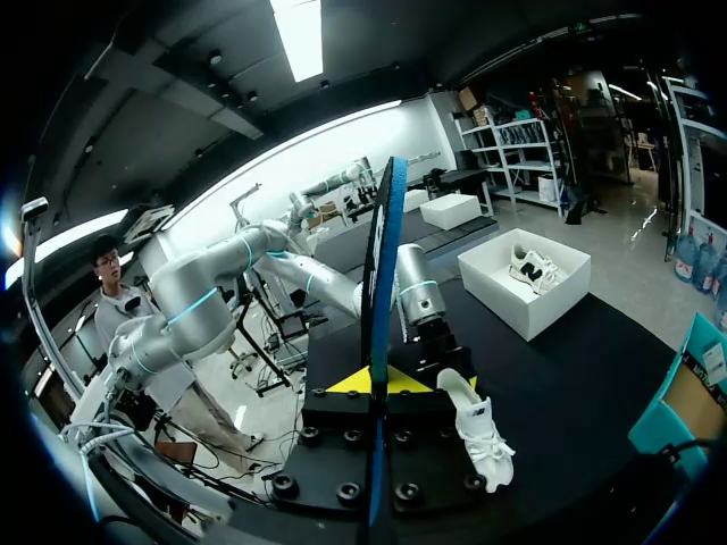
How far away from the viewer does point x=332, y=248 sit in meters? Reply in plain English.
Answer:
The estimated depth of point x=332, y=248 from the camera is 2.20 metres.
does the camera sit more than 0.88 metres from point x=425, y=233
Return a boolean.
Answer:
true
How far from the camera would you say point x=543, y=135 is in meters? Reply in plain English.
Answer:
The camera is separated from point x=543, y=135 by 2.21 metres.
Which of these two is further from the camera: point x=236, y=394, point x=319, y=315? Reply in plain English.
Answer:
Checking point x=236, y=394 against point x=319, y=315, the farther from the camera turns out to be point x=236, y=394.
